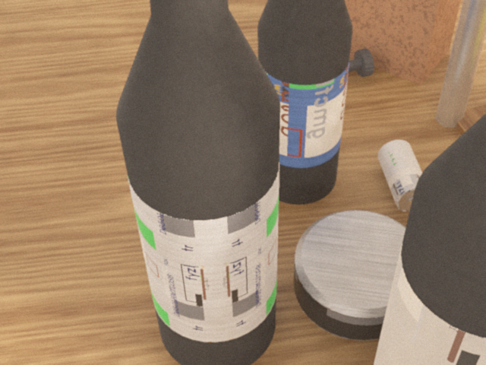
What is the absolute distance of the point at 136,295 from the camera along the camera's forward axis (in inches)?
19.06

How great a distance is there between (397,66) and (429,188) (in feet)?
1.195

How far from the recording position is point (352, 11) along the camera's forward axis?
616 mm

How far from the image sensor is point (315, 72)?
0.443 meters

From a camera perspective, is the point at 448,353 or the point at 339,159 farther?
the point at 339,159

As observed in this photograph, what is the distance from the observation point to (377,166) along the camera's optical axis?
56.0 cm

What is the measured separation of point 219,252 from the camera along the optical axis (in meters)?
0.352

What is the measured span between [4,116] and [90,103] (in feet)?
0.240

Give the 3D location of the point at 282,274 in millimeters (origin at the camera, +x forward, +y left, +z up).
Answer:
(493, -27, -63)

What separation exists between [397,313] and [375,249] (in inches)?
5.35

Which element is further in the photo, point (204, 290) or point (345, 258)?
point (345, 258)

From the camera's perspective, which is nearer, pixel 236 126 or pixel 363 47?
pixel 236 126

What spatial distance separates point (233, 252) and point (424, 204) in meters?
0.109

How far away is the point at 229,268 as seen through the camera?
0.364 metres

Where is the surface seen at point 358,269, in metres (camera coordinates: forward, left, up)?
(0.452, -0.073, -0.055)

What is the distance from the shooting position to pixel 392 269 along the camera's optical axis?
0.451 metres

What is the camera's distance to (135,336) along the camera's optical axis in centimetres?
46.3
